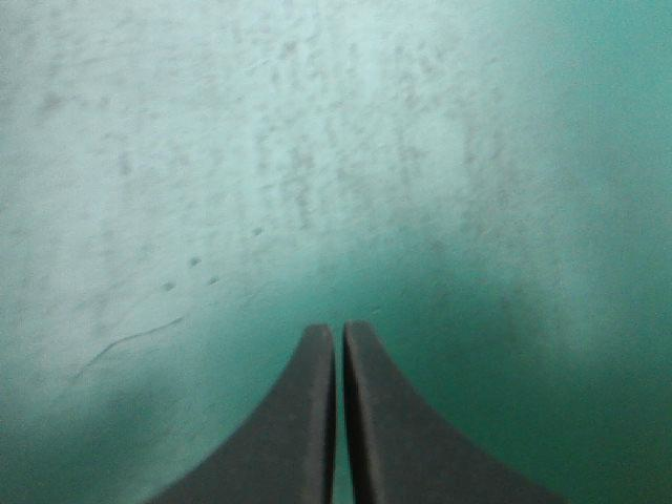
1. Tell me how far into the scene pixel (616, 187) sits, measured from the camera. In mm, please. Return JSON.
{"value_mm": 375}
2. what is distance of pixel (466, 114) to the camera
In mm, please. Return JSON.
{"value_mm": 307}
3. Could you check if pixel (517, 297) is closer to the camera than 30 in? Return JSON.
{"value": true}
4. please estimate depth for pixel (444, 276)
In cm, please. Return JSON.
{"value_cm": 27.0}
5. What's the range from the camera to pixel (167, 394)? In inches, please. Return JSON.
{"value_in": 7.4}
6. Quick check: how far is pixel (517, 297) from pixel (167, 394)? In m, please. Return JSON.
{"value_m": 0.197}
